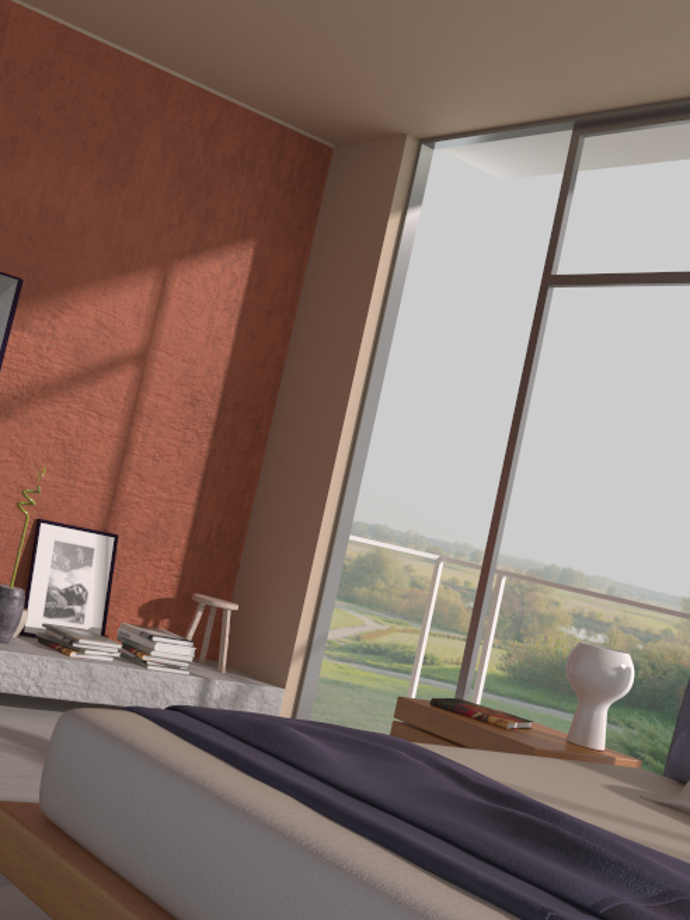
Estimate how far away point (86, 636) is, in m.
5.763
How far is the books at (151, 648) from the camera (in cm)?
596.5
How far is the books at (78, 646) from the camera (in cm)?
575.9
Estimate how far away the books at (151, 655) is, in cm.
594.5
